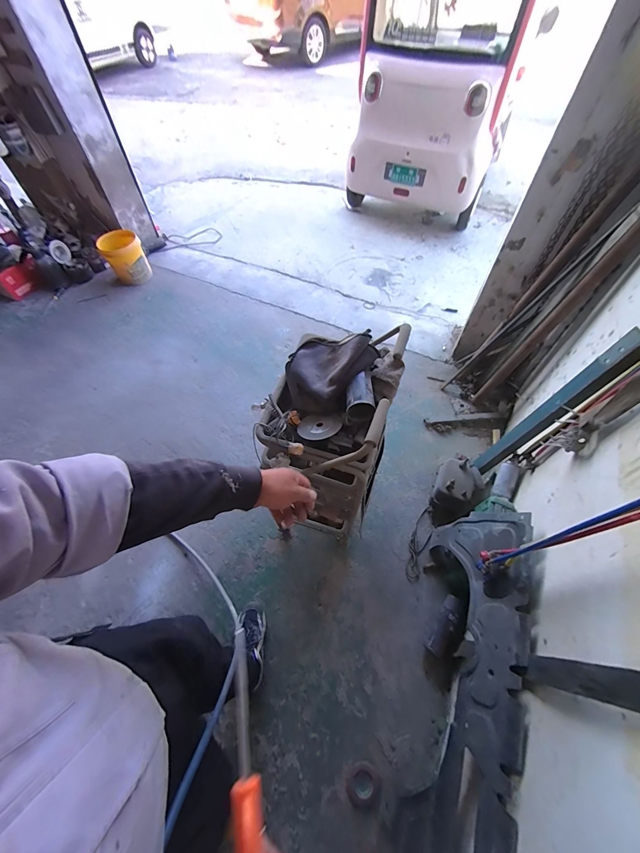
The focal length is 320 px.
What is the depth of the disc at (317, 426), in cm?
74.0
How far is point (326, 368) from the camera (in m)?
0.726
